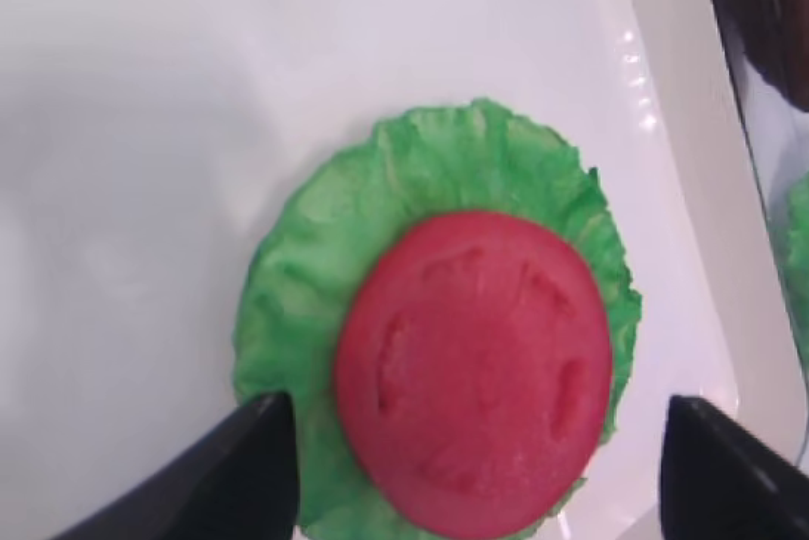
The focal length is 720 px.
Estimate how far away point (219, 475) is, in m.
0.090
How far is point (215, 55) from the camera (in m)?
0.174
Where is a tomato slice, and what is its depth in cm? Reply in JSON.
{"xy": [475, 354], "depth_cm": 16.9}
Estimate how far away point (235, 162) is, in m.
0.177
